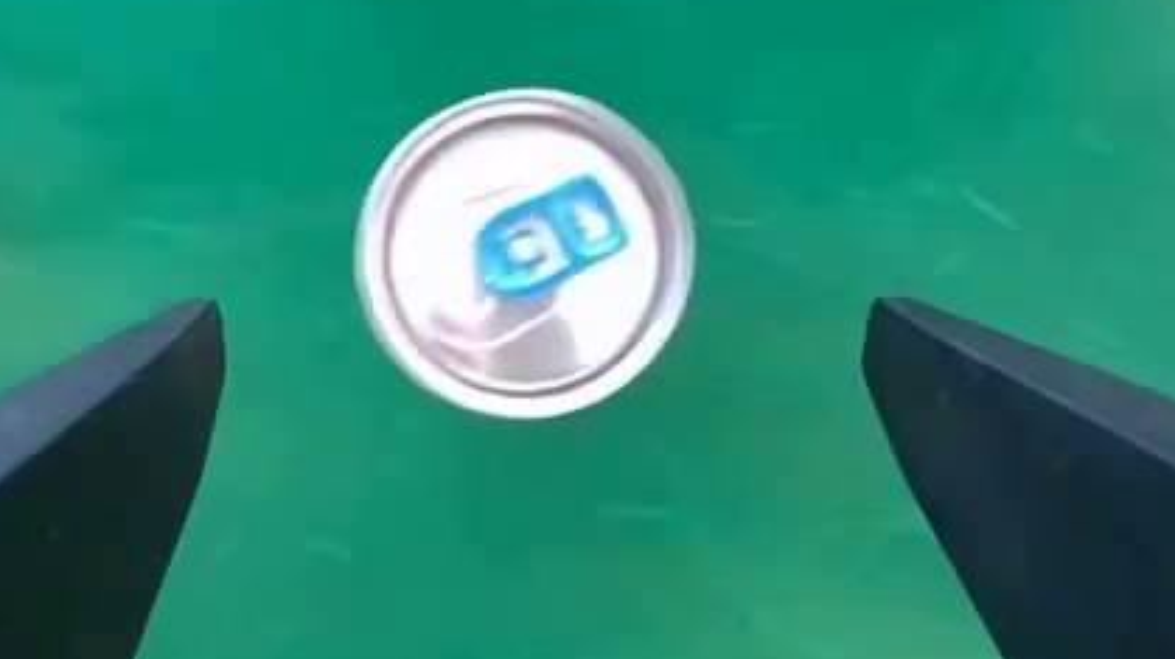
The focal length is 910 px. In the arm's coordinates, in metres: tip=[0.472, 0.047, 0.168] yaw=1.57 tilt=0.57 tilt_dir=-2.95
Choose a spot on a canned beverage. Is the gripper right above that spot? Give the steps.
Canned beverage: pixel (525, 248)
Going straight down, the gripper lands at: (576, 358)
Error right in the picture ≈ -0.007 m
Error up in the picture ≈ 0.017 m
Picture right, in the arm's axes = (cos(yaw), sin(yaw)) = (cos(1.57), sin(1.57)) = (0.001, 1.000)
Picture up, in the arm's axes = (-sin(yaw), cos(yaw)) = (-1.000, 0.001)
Move = error right * picture right + error up * picture up = -0.007 * (0.001, 1.000) + 0.017 * (-1.000, 0.001) = (-0.017, -0.007) m
Goal = tip + move = (0.472, 0.047) + (-0.017, -0.007) = (0.455, 0.040) m
Distance to move = sqrt((-0.017)^2 + (-0.007)^2) = 0.018 m
Lined up (within 0.02 m)? 0.018 < 0.02, so yes
